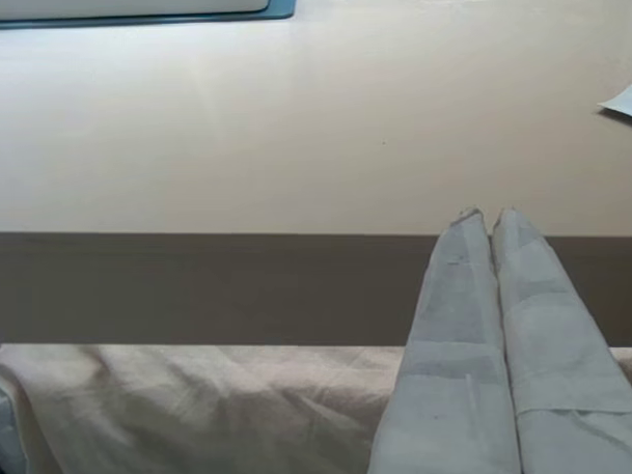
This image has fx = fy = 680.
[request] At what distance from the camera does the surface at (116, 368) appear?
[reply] The surface at (116, 368) sits about 73.9 cm away.
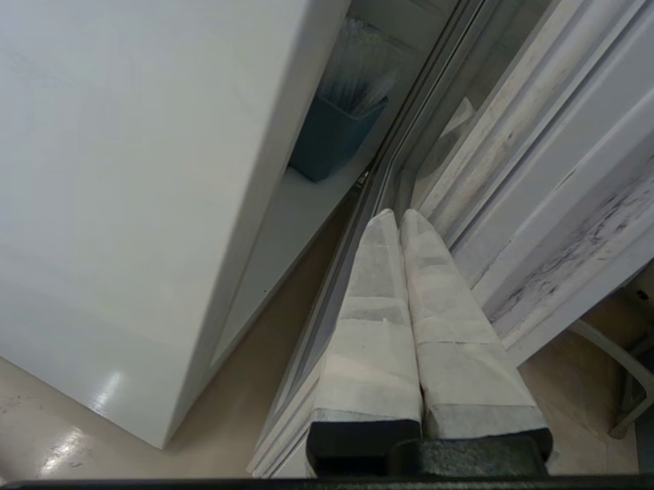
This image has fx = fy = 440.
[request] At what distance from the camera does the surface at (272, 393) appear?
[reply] The surface at (272, 393) sits about 31.7 cm away.
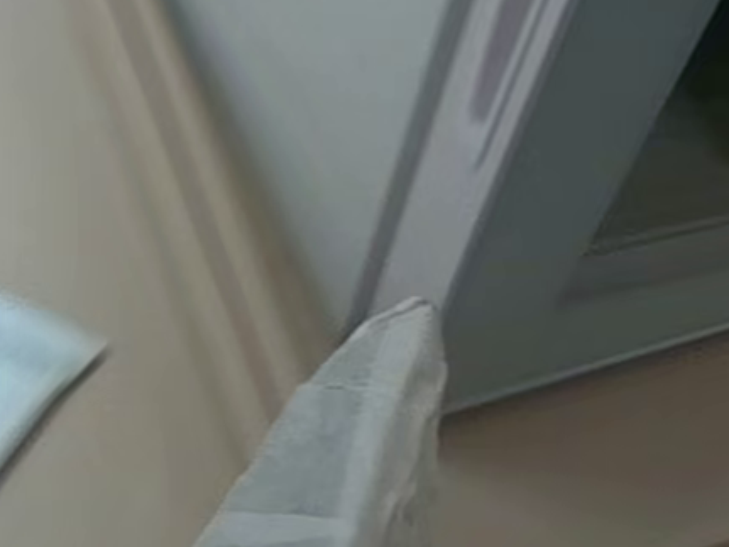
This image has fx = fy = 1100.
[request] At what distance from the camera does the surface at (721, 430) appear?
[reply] The surface at (721, 430) sits about 54.7 cm away.
